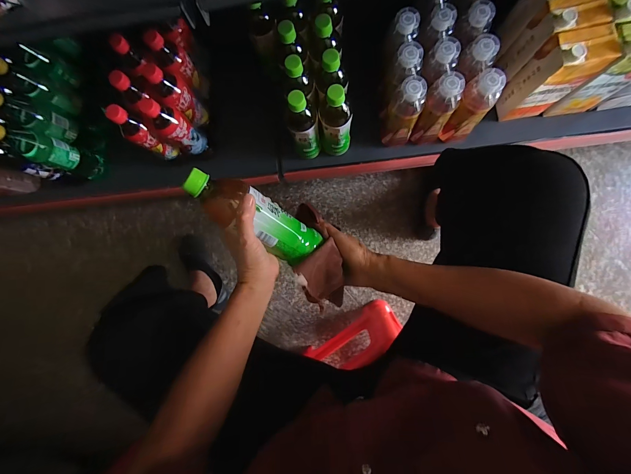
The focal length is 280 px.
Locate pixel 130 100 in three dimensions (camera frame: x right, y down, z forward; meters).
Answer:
(-0.404, -0.298, 0.609)

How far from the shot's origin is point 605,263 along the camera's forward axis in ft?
2.547

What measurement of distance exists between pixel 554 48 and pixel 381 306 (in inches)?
25.75

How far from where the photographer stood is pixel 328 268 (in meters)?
0.396

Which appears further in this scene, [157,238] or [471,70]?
[157,238]

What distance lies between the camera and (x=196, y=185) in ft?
1.069

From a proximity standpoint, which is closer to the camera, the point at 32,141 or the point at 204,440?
the point at 204,440

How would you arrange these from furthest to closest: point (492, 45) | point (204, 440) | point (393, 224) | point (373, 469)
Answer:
1. point (393, 224)
2. point (492, 45)
3. point (204, 440)
4. point (373, 469)

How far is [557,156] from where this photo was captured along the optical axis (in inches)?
13.74

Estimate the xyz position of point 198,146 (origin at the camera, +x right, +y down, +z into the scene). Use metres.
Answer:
(-0.282, -0.218, 0.670)

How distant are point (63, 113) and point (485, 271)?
3.183 feet

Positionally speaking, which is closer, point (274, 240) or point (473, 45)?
point (274, 240)

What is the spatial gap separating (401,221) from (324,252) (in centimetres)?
50.3

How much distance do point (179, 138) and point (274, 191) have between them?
1.089ft

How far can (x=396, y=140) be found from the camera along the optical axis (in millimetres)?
653

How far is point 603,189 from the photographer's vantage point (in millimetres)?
803

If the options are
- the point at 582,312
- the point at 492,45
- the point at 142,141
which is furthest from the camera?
the point at 142,141

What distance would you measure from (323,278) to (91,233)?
40.03 inches

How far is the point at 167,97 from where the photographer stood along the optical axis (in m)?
0.590

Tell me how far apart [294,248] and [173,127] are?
0.417m

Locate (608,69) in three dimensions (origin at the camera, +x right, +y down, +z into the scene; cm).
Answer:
(54.9, -31.4, 52.2)

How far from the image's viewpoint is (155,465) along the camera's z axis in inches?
11.37

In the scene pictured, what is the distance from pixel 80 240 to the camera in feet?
3.284
